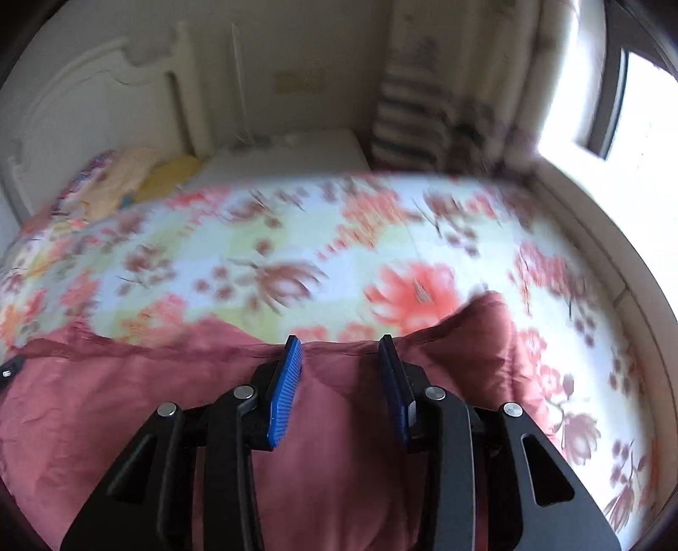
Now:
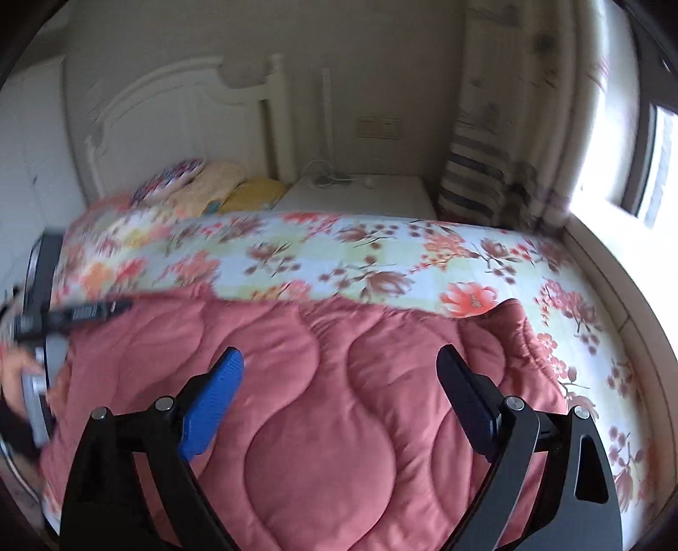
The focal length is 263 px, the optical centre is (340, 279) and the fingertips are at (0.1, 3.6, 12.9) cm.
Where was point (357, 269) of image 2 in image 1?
[246, 265]
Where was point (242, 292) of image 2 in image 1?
[116, 322]
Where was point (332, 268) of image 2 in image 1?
[213, 269]
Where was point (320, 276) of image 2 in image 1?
[198, 285]
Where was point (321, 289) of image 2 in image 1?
[198, 306]
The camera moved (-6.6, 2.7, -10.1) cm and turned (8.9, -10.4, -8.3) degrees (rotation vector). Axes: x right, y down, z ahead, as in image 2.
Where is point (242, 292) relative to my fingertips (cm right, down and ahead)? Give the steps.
Match in image 1: (116, 322)
Lens distortion: too large to triangulate
Estimated depth ≈ 31.5 cm
Right of the camera ≈ -12.4 cm
Down from the camera ≈ 1.6 cm
Offset = (right, down, depth) - fingertips = (-12.4, 1.6, 31.5) - (0.1, 3.6, 12.9) = (-12.5, -2.0, 18.6) cm
Would closing now pinch that exact spot? no
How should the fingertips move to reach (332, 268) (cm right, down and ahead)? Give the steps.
Match in image 1: (213, 269)
Lens distortion: too large to triangulate
Estimated depth ≈ 34.7 cm
Right of the camera = (x - centre x) · depth / focal length = (332 - 340) · 34.7 / 263 = -1.1 cm
Down from the camera = (y - centre y) · depth / focal length = (268 - 279) · 34.7 / 263 = -1.5 cm
Offset = (right, down, depth) - fingertips = (-1.1, -1.5, 34.7) - (0.1, 3.6, 12.9) = (-1.2, -5.1, 21.8) cm
Would closing now pinch that exact spot? no
